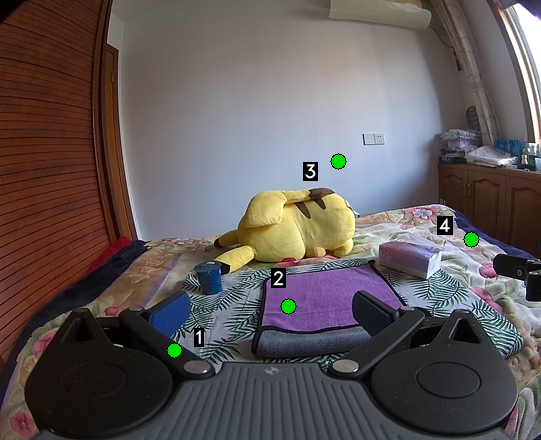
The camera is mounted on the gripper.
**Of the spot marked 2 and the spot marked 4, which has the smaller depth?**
The spot marked 2 sits closer.

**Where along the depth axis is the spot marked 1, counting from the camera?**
Depth: 68 millimeters.

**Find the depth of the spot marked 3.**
About 1728 millimeters from the camera.

